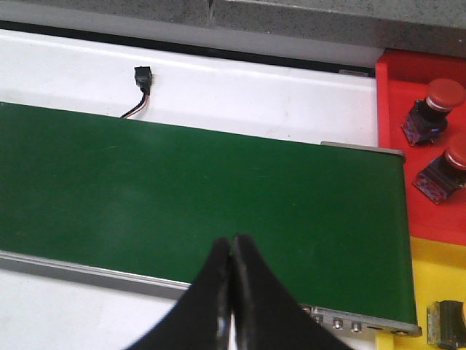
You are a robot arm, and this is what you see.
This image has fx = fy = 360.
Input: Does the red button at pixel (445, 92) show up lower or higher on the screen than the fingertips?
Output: higher
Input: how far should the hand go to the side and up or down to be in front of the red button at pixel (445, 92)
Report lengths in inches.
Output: right: 8.2, up: 0.5
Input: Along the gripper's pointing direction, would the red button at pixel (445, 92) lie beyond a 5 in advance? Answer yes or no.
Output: yes
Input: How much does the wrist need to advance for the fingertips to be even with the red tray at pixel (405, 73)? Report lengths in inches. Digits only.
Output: 14.8
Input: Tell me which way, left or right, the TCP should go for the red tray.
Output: right
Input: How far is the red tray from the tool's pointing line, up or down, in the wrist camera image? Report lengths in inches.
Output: up: 0.8
